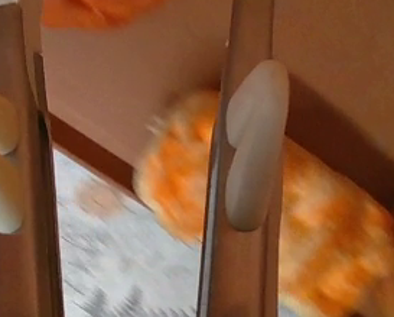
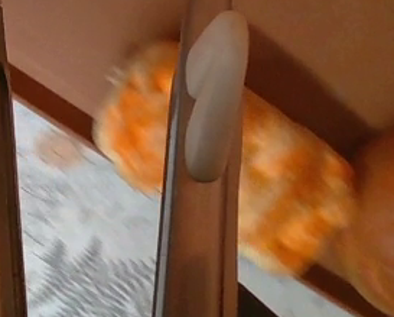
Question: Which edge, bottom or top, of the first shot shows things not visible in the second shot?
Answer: top

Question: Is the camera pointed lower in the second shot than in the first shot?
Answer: yes

